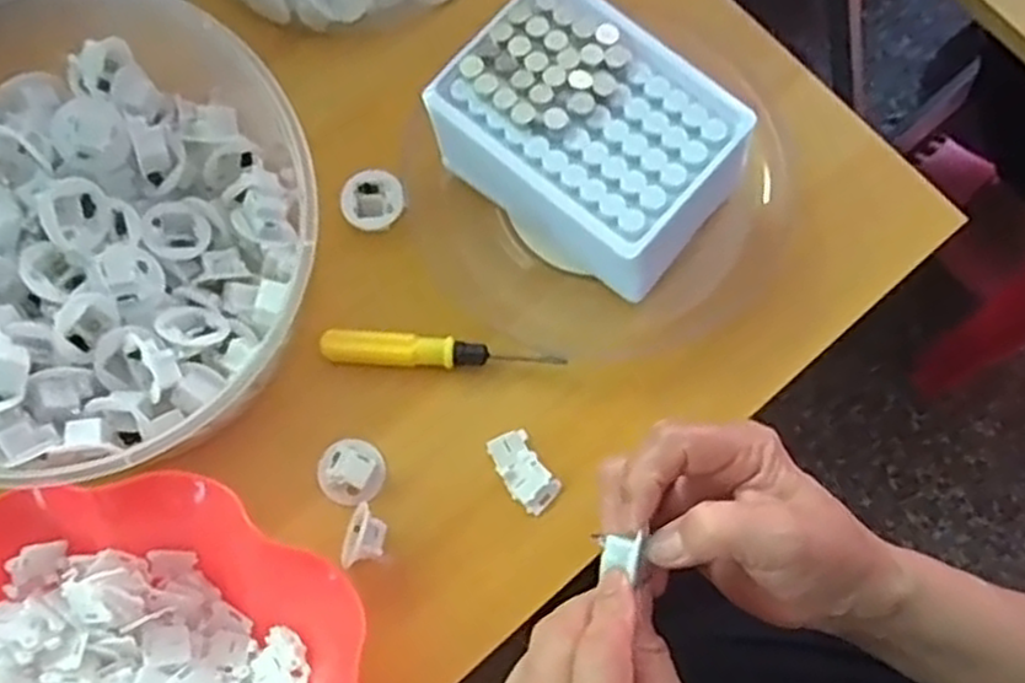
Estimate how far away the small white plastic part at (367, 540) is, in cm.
42.1
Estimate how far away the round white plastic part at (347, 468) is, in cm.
43.1
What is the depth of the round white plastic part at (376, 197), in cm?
45.5
